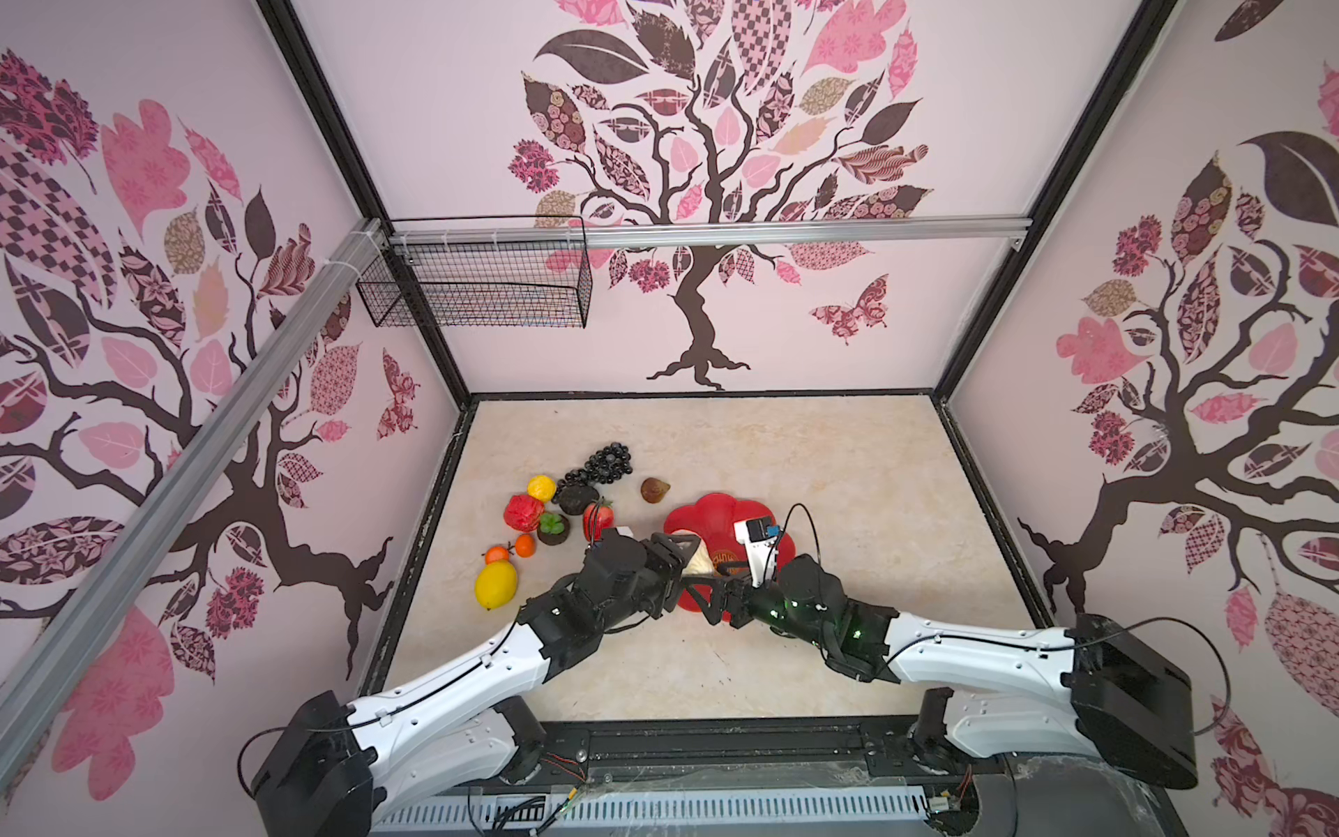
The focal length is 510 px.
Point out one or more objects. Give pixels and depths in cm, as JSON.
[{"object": "brown green fig", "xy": [652, 489], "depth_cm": 101.6}, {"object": "yellow lemon", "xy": [496, 582], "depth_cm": 88.8}, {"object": "black wire basket", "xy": [413, 286], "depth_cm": 100.2}, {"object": "dark grape bunch", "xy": [612, 463], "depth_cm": 105.8}, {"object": "small yellow fruit", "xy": [542, 487], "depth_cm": 101.1}]
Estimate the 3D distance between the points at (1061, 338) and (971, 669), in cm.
68.9
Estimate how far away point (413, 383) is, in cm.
106.8
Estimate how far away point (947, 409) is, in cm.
127.4
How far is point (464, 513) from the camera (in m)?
1.029
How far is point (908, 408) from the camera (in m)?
1.224
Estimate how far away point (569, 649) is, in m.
0.561
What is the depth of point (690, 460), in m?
1.117
